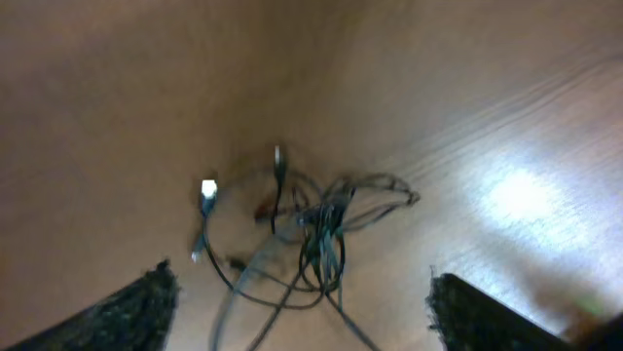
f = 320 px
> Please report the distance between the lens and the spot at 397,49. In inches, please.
13.0 inches
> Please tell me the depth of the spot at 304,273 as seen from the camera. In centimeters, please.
34.2 centimeters
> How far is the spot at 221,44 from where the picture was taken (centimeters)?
30.2 centimeters
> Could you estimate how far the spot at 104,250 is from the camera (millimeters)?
307 millimeters
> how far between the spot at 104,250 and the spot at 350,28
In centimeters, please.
32.9 centimeters
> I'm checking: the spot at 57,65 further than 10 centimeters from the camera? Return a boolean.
true
